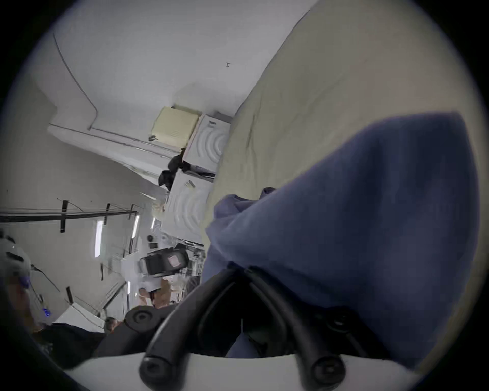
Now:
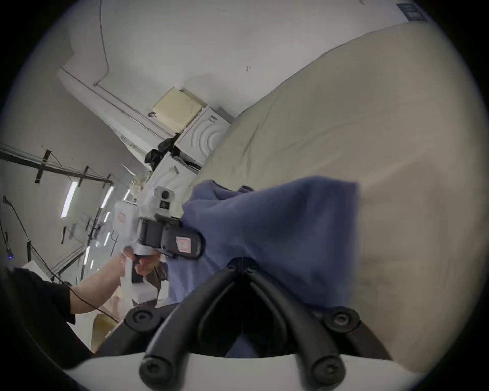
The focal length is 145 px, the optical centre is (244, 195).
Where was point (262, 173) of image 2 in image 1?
[269, 165]
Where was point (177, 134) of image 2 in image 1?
[182, 149]
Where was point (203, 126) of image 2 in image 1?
[205, 134]
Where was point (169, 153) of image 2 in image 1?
[180, 169]
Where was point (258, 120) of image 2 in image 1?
[254, 110]
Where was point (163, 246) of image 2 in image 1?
moved
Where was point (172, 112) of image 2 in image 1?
[170, 130]
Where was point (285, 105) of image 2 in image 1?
[275, 86]
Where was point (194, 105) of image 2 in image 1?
[190, 116]
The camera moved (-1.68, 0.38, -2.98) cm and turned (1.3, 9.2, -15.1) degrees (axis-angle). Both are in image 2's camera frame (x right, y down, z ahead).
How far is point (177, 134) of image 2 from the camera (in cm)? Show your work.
In image 1: (182, 149)
Lens distortion: too large to triangulate
Estimated depth ≈ 145.1 cm
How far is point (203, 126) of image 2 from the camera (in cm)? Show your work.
In image 1: (205, 134)
Lens distortion: too large to triangulate
Estimated depth ≈ 126.6 cm
